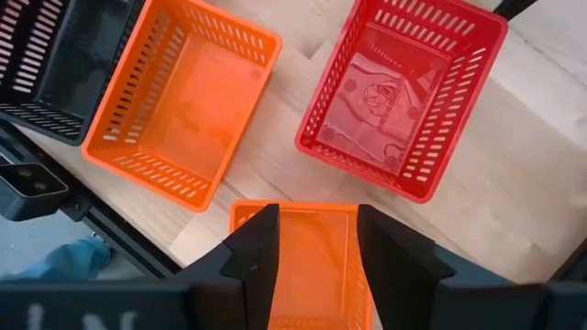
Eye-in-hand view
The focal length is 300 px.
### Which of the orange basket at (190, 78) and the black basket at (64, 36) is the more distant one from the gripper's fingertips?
black basket

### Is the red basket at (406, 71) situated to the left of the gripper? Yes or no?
no

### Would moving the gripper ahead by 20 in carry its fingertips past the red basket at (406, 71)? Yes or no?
yes

